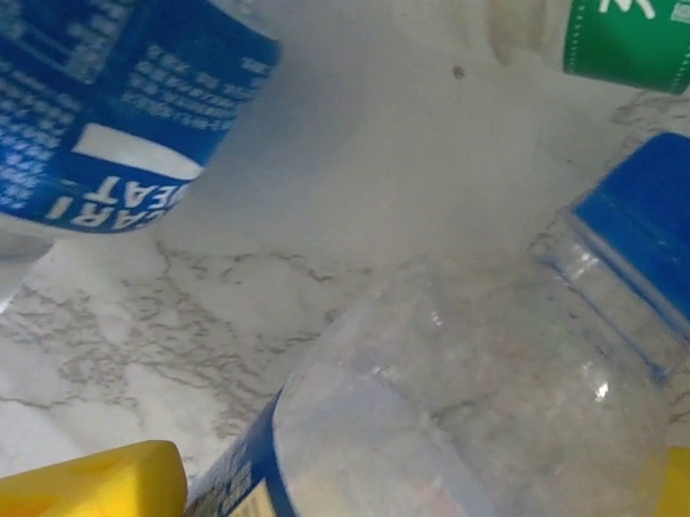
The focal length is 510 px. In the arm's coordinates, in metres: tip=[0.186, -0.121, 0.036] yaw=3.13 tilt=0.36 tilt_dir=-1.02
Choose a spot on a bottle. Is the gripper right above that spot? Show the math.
Bottle: at (451, 469)
Spot straight below the gripper: (410, 470)
Offset right in the picture: about 0.011 m
Offset up in the picture: about 0.012 m
Picture right, in the arm's axes = (cos(yaw), sin(yaw)) = (cos(3.13), sin(3.13)) = (-1.000, 0.012)
Picture up, in the arm's axes = (-sin(yaw), cos(yaw)) = (-0.012, -1.000)
Move = offset right * picture right + offset up * picture up = 0.011 * (-1.000, 0.012) + 0.012 * (-0.012, -1.000) = (-0.011, -0.012) m
New position = tip + move = (0.186, -0.121) + (-0.011, -0.012) = (0.175, -0.133) m
Distance to move = sqrt((-0.011)^2 + (-0.012)^2) = 0.016 m
Lined up (within 0.02 m)? 0.016 < 0.02, so yes
